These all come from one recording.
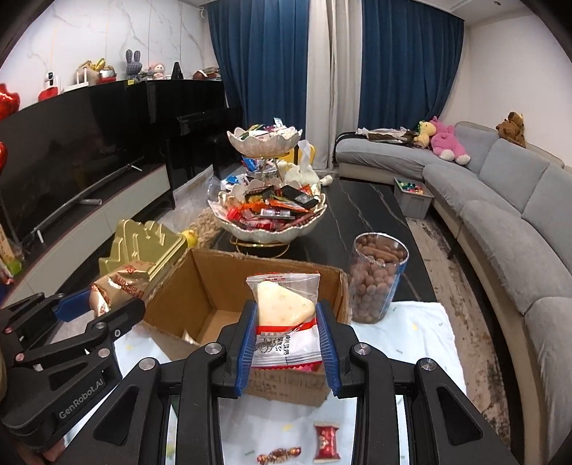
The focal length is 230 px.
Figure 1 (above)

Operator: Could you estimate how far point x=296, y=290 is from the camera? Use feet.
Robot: 0.4
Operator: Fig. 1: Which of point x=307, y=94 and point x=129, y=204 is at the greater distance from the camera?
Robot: point x=307, y=94
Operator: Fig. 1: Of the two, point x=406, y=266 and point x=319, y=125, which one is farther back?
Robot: point x=319, y=125
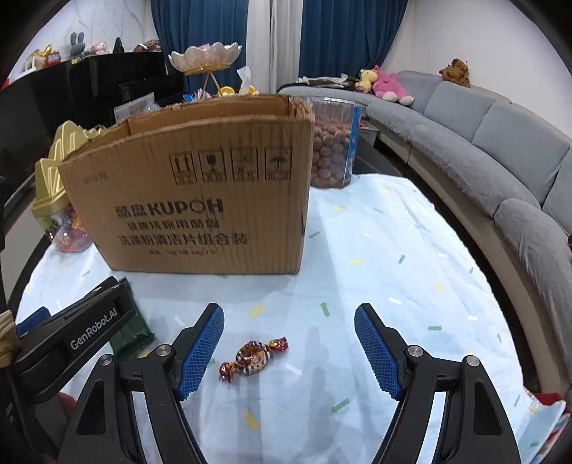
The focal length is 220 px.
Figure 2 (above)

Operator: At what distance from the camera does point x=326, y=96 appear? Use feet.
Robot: 4.8
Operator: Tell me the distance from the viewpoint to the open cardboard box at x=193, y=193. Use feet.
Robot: 0.5
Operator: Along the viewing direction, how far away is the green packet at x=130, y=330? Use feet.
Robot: 0.5
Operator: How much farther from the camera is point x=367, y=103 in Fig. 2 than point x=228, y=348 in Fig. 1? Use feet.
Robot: 4.6
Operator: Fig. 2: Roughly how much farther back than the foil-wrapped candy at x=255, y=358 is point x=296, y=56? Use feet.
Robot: 5.4
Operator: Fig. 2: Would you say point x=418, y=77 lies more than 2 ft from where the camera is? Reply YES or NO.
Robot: YES.
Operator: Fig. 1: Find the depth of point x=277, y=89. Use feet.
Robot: 7.0
